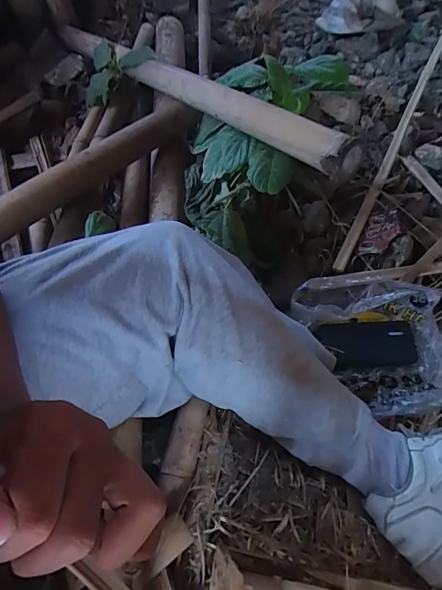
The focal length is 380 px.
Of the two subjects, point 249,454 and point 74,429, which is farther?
point 249,454

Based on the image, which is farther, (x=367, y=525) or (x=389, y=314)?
(x=389, y=314)

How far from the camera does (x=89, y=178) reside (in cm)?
68.2

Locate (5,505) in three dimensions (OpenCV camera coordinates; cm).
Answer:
(-8.4, 8.2, 14.9)

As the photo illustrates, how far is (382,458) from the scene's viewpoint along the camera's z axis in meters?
0.504

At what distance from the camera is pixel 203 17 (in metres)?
1.094

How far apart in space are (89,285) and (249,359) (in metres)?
0.215

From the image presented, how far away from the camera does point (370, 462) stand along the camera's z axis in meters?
0.499

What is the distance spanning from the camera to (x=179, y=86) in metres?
0.699

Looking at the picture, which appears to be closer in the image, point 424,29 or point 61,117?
point 61,117

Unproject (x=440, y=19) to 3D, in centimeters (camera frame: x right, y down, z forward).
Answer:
(61.6, -77.0, 107.1)

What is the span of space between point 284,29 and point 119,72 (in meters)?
0.566

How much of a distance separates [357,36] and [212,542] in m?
1.235

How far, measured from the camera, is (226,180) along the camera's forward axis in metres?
0.670

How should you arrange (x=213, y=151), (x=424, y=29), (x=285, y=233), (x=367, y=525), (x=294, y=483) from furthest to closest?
1. (x=424, y=29)
2. (x=285, y=233)
3. (x=213, y=151)
4. (x=294, y=483)
5. (x=367, y=525)

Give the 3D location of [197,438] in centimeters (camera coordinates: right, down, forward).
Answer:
(-3.5, 21.6, 57.4)

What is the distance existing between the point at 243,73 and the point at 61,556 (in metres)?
0.750

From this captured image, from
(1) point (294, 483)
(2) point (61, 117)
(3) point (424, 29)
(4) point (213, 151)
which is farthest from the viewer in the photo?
(3) point (424, 29)

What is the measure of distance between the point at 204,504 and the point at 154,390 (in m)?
0.189

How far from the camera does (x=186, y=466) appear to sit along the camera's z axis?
0.553m

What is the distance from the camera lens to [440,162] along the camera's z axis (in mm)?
864

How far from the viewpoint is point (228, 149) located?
2.166 ft

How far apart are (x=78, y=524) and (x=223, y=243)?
1.558 ft
